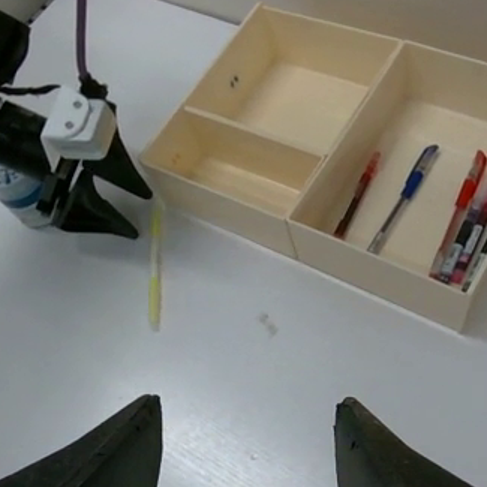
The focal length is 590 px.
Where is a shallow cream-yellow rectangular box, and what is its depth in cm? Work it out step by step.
Location: (264, 153)
Endpoints: (301, 261), (398, 41)
Apparent size = sqrt((398 - 301)^2 + (261 - 41)^2) = 240 px
Physical size: about 23.3 cm
Distance from the camera = focal length * physical size / apparent size = 590 * 23.3 / 240 = 57.3 cm
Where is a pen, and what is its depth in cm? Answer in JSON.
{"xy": [430, 153], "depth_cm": 57.3}
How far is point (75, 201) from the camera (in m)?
0.53
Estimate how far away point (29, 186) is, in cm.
59.5
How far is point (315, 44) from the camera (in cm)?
61.5
